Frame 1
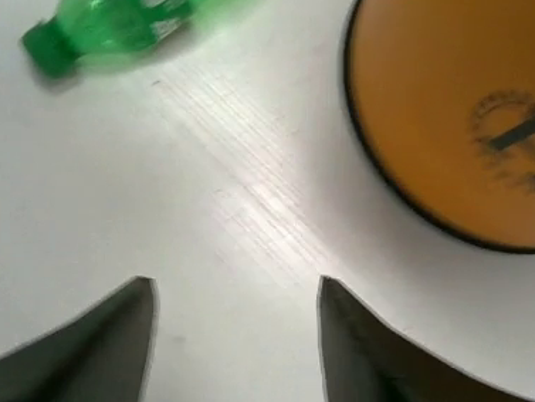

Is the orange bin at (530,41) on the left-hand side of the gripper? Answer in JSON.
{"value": false}
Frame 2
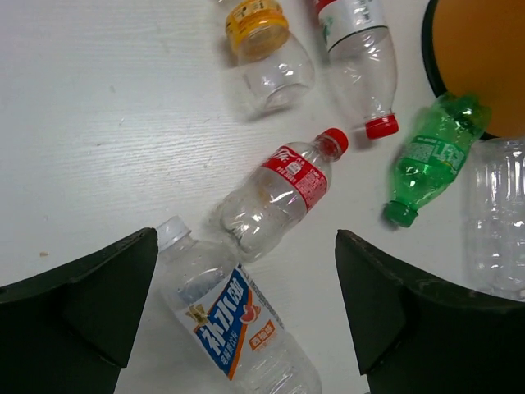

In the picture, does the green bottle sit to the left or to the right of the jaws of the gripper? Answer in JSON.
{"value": "right"}
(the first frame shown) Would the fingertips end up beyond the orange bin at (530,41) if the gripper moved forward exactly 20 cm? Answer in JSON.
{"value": true}
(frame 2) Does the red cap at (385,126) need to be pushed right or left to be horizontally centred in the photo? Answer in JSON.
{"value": "left"}
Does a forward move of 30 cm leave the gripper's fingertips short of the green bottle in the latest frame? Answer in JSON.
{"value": false}
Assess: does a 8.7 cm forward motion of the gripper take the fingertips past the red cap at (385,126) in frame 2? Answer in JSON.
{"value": false}
